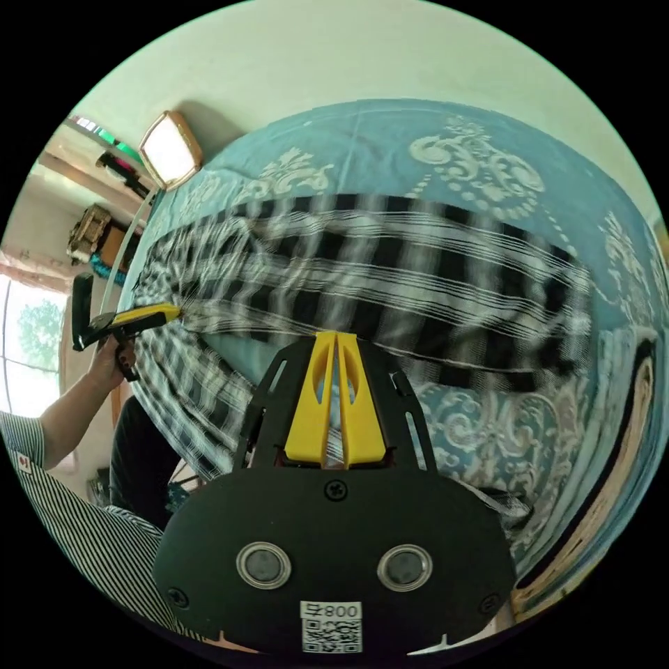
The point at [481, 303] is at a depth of 5.9 inches.
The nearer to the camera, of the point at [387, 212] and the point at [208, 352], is the point at [387, 212].
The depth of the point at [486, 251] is 6.0 inches.
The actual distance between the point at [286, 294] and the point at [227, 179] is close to 16.7 inches.
